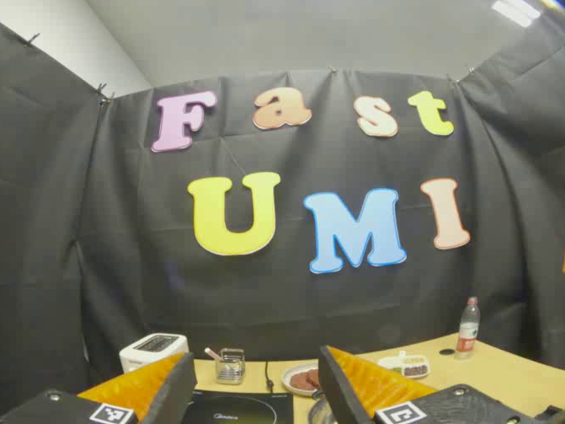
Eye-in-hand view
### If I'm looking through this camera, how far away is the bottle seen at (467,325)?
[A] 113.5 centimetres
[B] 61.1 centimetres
[B] 61.1 centimetres

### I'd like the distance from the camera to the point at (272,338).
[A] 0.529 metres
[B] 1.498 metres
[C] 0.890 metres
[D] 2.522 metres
[C] 0.890 metres

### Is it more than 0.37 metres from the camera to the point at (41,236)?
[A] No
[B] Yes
[B] Yes

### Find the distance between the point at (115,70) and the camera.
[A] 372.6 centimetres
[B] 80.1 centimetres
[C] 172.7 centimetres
[C] 172.7 centimetres

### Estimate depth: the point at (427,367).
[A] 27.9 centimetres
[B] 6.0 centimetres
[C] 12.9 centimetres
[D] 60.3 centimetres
[D] 60.3 centimetres

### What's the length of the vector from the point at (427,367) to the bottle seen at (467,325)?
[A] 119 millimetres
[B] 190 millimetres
[B] 190 millimetres

